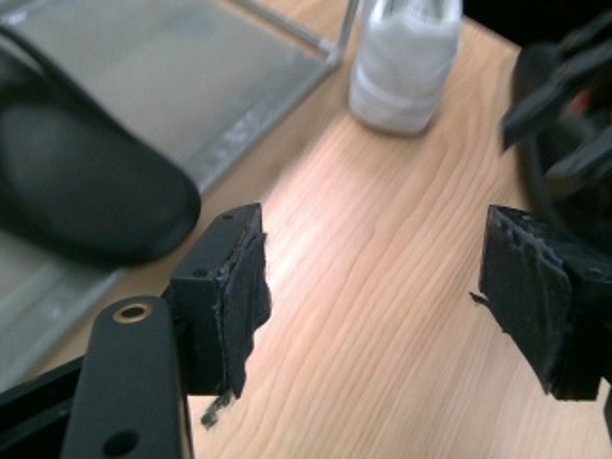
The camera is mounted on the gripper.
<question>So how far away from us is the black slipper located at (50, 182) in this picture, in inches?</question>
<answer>approx. 10.4 in</answer>
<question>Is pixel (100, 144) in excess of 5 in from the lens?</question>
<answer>yes</answer>
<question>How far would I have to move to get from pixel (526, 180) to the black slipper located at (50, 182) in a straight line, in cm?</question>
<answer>approx. 36.9 cm</answer>
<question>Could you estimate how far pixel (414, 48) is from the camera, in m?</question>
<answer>approx. 0.309 m</answer>
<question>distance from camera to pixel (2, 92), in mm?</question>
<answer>approx. 290 mm</answer>
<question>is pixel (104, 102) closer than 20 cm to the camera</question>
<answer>no</answer>
